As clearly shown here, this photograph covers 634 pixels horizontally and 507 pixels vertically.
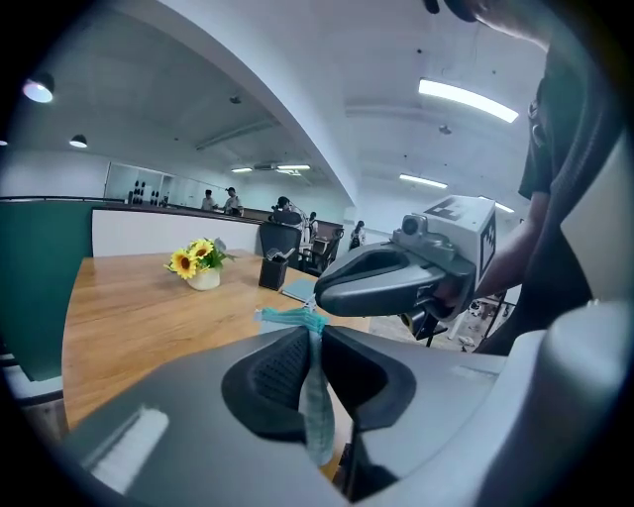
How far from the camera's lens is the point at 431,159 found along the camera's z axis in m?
2.73

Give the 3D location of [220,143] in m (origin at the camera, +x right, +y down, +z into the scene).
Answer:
(-3.151, -3.538, 3.711)

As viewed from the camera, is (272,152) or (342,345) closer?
(342,345)

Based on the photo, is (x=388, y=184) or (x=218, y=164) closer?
(x=388, y=184)

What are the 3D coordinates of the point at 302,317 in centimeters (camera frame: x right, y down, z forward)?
(-1.1, 5.1, 11.0)

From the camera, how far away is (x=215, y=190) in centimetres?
505.4

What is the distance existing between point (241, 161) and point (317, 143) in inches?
195.20

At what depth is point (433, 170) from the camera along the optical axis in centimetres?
308.6

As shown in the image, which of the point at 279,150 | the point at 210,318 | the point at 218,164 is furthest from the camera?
the point at 218,164

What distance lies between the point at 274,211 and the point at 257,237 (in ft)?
0.97

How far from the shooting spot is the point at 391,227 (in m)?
4.31

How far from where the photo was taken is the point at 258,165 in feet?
16.17

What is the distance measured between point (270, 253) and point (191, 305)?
343mm

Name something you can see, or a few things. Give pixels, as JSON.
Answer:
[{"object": "pouch fabric", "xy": [315, 397]}]

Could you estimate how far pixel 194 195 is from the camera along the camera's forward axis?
4.58 m

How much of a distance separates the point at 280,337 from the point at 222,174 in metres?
7.11

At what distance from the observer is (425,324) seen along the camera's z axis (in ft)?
0.45

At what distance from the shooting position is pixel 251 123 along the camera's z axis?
2.81 metres
